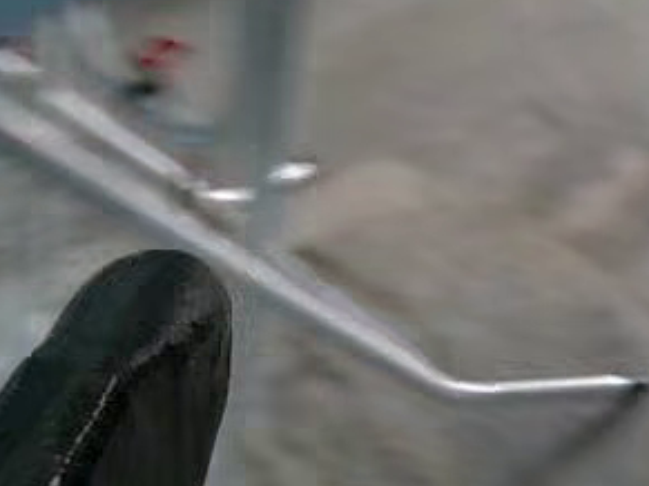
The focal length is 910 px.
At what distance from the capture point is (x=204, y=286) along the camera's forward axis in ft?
0.308

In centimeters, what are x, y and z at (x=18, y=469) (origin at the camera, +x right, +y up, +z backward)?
(-2.0, -1.5, -6.5)

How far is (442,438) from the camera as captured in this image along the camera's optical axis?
92.9cm

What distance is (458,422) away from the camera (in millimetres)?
938

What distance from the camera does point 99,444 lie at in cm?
6.8

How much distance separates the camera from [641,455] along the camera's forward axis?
2.832 ft

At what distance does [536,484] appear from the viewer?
0.869 meters

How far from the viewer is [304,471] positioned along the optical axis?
940mm

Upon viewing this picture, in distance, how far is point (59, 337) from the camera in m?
0.082

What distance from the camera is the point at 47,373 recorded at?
7.5cm

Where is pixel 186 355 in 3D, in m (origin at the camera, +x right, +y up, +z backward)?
(-0.012, -0.010, -0.084)
